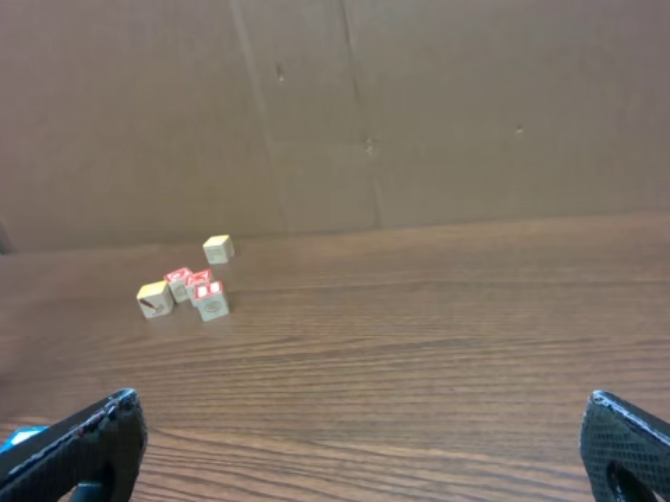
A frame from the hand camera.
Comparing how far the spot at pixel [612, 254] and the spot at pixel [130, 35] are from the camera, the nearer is the spot at pixel [612, 254].
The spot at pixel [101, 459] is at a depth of 8 cm.
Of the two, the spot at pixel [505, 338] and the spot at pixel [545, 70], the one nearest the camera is the spot at pixel [505, 338].
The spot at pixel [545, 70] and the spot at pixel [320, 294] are 36 cm apart.
